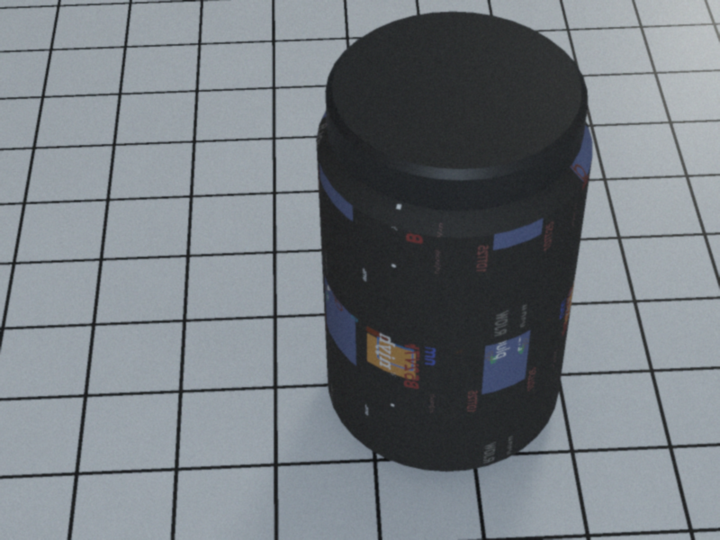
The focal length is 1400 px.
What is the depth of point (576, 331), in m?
0.50
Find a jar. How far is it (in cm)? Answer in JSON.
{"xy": [450, 235], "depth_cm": 37.5}
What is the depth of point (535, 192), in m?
0.38
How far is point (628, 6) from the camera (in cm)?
63.6
